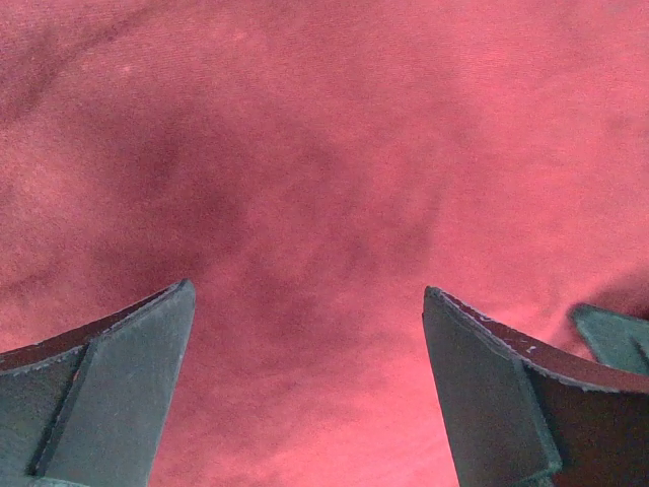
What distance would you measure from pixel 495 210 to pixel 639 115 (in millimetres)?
101

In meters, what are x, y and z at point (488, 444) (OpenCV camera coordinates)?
(0.038, 0.045, 0.090)

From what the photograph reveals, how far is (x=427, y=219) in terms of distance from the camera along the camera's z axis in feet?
0.656

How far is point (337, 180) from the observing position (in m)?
0.173

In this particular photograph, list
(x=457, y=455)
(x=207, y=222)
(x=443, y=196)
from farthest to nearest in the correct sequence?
(x=443, y=196), (x=207, y=222), (x=457, y=455)

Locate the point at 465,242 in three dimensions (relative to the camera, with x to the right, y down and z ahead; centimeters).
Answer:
(7.8, -0.2, 21.6)

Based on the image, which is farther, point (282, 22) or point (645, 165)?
point (645, 165)

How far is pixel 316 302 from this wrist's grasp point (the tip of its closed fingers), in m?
0.050

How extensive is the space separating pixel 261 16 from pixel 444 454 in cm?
31.5

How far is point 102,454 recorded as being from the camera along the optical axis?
8.9 centimetres

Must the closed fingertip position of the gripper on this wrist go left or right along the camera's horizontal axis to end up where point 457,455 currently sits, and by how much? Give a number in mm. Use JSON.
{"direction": "right", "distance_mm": 44}

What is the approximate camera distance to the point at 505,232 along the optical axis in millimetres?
224

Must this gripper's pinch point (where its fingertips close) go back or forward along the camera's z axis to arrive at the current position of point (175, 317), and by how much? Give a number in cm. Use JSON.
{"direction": "back", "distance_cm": 1.9}

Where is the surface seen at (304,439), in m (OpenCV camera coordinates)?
(-0.011, 0.117, 0.239)

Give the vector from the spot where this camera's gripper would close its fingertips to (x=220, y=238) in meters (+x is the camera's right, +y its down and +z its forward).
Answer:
(-0.037, -0.021, 0.016)

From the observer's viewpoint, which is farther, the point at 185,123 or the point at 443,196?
the point at 443,196

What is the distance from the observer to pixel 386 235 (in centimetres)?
19.6

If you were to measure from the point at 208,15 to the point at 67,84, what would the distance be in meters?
0.051

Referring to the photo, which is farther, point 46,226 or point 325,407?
point 325,407

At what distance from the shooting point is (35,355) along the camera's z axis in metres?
0.079

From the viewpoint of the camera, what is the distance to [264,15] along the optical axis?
0.136 metres

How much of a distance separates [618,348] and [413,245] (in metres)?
0.140

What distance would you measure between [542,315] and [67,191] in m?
0.276

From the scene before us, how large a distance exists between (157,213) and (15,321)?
68 mm

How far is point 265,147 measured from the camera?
15.6 cm

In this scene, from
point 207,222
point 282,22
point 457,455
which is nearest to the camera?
point 457,455

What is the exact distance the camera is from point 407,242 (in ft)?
0.663
